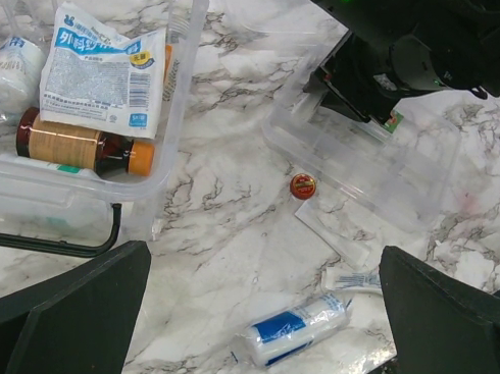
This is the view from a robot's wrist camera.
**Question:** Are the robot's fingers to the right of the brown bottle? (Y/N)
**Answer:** Y

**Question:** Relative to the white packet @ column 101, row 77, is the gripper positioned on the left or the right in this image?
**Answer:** right

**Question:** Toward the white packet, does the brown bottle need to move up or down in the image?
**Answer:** up

